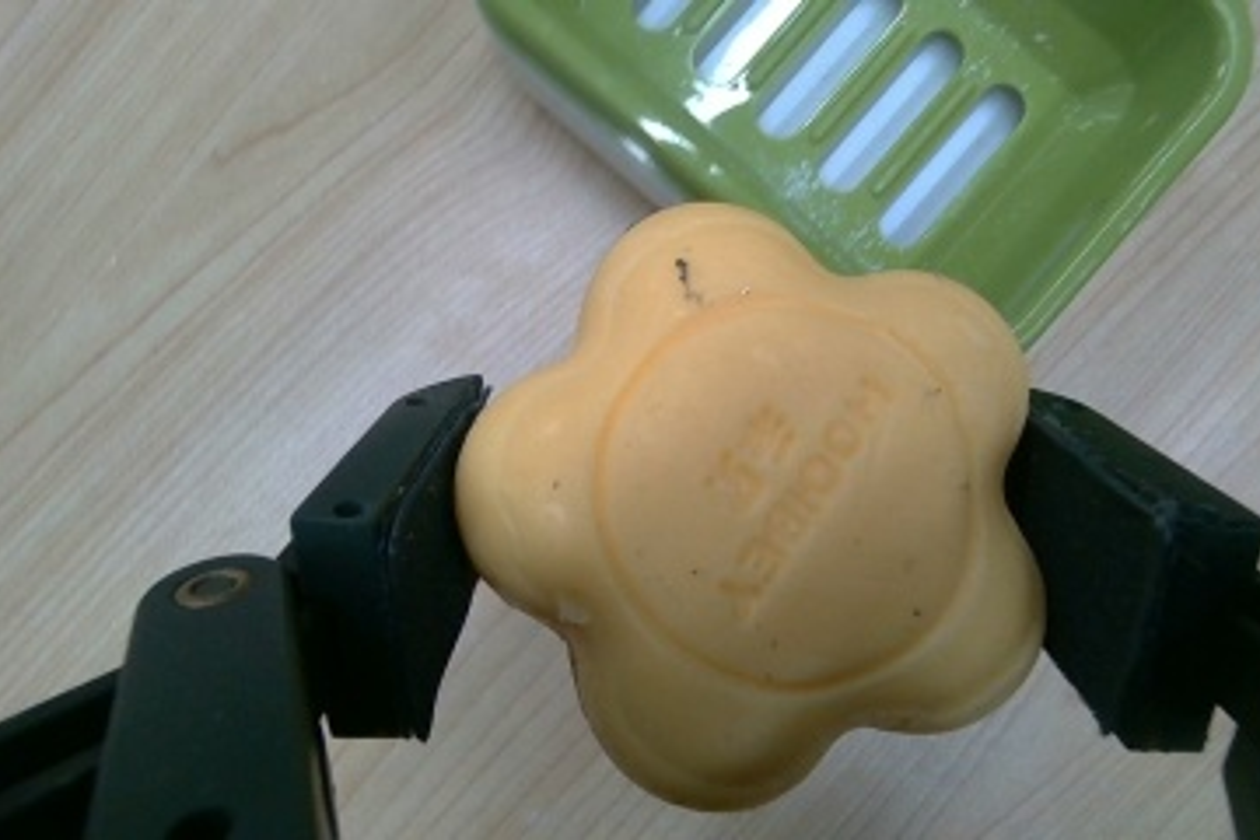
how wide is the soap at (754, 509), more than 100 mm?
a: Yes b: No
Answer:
b: No
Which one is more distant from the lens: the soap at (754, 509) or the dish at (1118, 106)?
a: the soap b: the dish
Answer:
b: the dish
